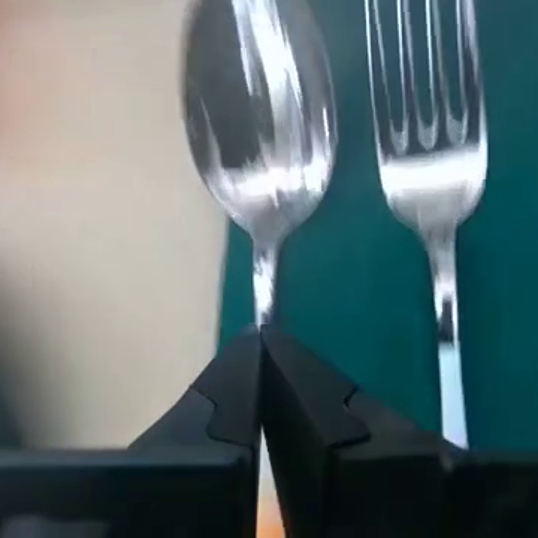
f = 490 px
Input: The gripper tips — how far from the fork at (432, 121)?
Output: The distance from the fingertips to the fork at (432, 121) is 6.7 cm.
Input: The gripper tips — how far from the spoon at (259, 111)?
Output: The distance from the fingertips to the spoon at (259, 111) is 5.8 cm.
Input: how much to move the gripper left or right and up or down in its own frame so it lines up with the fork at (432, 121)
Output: In gripper coordinates, pointing the fingers straight at the fork at (432, 121) calls for a shift of 4.0 cm right and 4.8 cm up.
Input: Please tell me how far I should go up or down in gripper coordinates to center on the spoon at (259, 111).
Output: In the end effector's frame, the vertical correction needed to align with the spoon at (259, 111) is 5.0 cm up.
